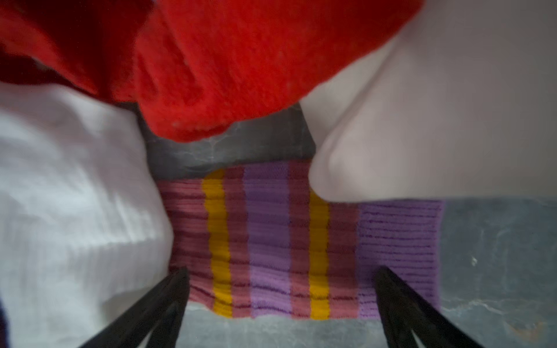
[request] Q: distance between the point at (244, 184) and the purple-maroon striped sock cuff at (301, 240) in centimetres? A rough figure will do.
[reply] 4 cm
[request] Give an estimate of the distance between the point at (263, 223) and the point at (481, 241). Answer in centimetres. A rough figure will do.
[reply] 11 cm
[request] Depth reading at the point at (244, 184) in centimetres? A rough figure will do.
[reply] 10 cm
